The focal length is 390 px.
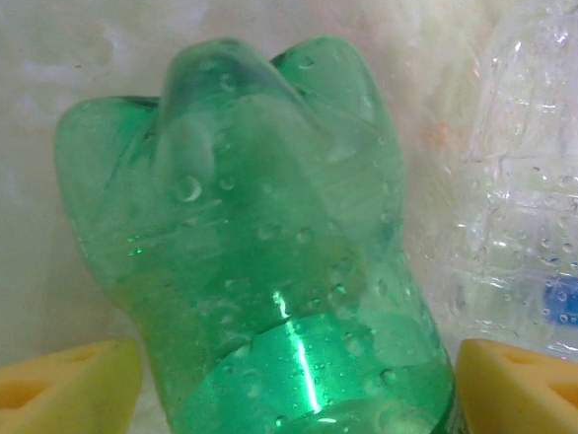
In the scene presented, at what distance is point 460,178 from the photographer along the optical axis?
0.151m

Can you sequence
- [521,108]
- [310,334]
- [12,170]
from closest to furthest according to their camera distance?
1. [310,334]
2. [12,170]
3. [521,108]

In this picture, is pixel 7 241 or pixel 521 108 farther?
pixel 521 108

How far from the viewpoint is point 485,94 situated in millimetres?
156

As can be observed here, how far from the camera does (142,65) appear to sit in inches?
3.88

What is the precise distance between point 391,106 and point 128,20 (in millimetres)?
86

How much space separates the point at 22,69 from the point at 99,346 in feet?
0.213

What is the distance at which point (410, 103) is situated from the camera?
5.45 inches

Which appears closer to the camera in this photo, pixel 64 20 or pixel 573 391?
pixel 573 391

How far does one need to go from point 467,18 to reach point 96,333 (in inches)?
6.63

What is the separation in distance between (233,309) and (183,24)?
7.8 cm

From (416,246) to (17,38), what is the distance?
0.131 meters

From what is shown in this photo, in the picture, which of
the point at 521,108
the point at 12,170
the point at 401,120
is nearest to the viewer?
the point at 12,170

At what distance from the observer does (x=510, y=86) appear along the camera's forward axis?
163mm

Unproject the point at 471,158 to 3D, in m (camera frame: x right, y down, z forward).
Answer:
(0.073, -0.024, 0.153)

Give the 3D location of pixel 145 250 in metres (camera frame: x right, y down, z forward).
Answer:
(-0.026, 0.006, 0.069)

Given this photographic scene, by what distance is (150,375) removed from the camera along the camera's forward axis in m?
0.102

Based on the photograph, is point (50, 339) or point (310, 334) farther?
point (50, 339)

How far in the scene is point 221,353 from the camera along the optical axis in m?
0.068

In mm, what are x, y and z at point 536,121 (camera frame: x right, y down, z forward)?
(111, -43, 170)

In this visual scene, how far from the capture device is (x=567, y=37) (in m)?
0.176

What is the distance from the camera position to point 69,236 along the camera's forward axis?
0.304 feet

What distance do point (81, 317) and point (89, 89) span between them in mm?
55
